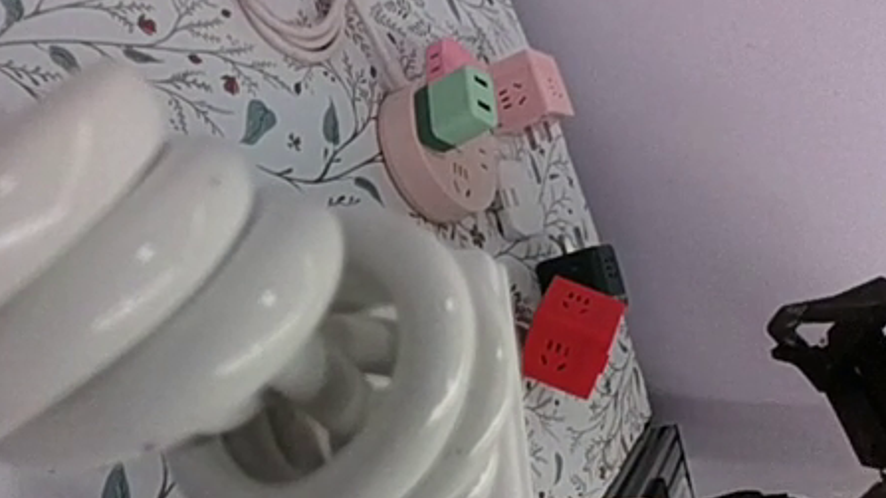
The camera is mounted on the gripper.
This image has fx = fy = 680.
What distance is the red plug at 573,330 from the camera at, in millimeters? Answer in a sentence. From the lens, the red plug at 573,330 is about 465 mm away.
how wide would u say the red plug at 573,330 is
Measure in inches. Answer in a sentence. The real width of the red plug at 573,330 is roughly 2.3 in.
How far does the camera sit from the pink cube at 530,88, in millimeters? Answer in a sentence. In this image, the depth of the pink cube at 530,88 is roughly 535 mm.
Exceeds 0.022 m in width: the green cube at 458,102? yes
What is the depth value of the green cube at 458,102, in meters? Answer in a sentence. From the viewpoint of this photo, the green cube at 458,102 is 0.390 m away.
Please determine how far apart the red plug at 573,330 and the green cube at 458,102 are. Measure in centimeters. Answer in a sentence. The red plug at 573,330 and the green cube at 458,102 are 17.9 cm apart.
